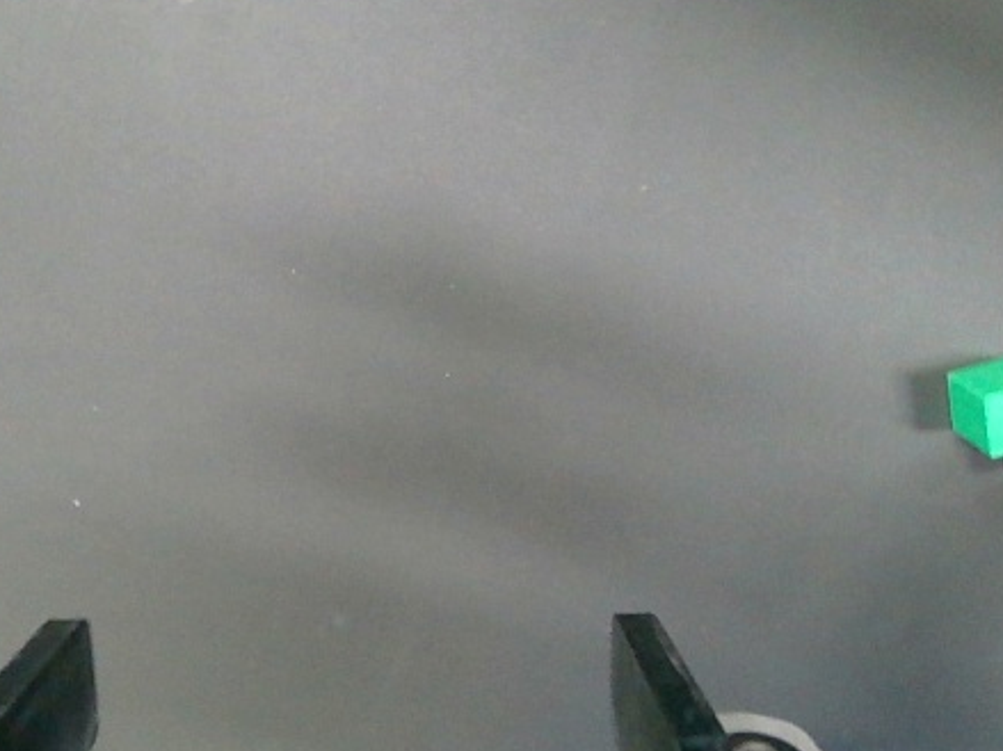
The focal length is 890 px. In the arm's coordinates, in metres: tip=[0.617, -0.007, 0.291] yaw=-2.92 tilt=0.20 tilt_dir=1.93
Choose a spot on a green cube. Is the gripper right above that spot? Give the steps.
Green cube: at (1001, 400)
Where the gripper would land: (373, 301)
Offset right in the image ≈ 0.312 m
Offset up in the image ≈ -0.053 m
Image right, in the arm's axes = (cos(yaw), sin(yaw)) = (cos(-2.92), sin(-2.92)) = (-0.976, -0.220)
Image up, in the arm's axes = (-sin(yaw), cos(yaw)) = (0.220, -0.976)
Move = offset right × image right + offset up × image up = 0.312 × (-0.976, -0.220) + (-0.053) × (0.220, -0.976) = (-0.316, -0.017) m
New position = tip + move = (0.617, -0.007) + (-0.316, -0.017) = (0.301, -0.024) m
Length of the move = √((-0.316)² + (-0.017)²) = 0.316 m
Lined up (within 0.02 m)? 0.316 ≥ 0.02, so no
